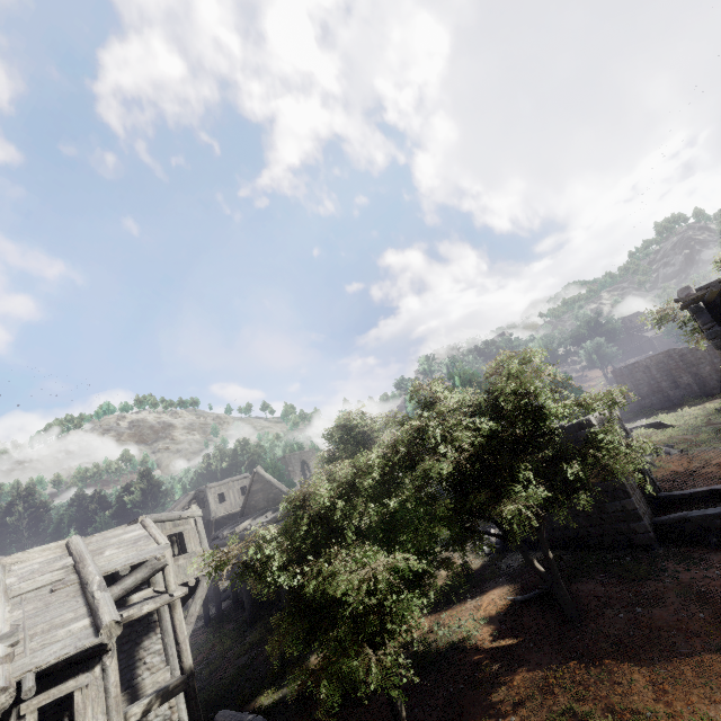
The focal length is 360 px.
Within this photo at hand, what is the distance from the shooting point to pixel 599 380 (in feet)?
234

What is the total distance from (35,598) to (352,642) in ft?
35.2

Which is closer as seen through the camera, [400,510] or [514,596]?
[400,510]

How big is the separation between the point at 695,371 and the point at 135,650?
52023 mm

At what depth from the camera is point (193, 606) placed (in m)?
15.7

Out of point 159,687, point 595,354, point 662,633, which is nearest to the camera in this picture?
point 662,633

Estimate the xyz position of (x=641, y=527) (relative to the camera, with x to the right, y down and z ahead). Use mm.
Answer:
(10843, 6453, 13906)

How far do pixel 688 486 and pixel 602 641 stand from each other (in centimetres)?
1329

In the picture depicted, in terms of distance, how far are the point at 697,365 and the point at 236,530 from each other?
47987 millimetres

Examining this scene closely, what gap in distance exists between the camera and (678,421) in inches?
1330

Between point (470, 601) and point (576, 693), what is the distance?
20.3 ft

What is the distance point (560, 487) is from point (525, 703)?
5466 mm

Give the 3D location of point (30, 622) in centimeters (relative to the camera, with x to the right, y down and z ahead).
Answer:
(-933, 741, 1020)

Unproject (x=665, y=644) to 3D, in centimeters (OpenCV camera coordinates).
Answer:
(754, 704, 892)

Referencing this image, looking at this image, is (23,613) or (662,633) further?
(23,613)

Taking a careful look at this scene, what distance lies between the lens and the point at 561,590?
36.3 ft

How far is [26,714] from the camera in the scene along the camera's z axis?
8.78 metres

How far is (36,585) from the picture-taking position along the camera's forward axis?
458 inches

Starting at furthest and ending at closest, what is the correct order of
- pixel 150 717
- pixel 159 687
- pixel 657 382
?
1. pixel 657 382
2. pixel 150 717
3. pixel 159 687

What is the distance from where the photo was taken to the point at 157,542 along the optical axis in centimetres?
1429

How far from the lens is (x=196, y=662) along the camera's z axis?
2142cm

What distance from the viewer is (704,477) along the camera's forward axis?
1916 cm
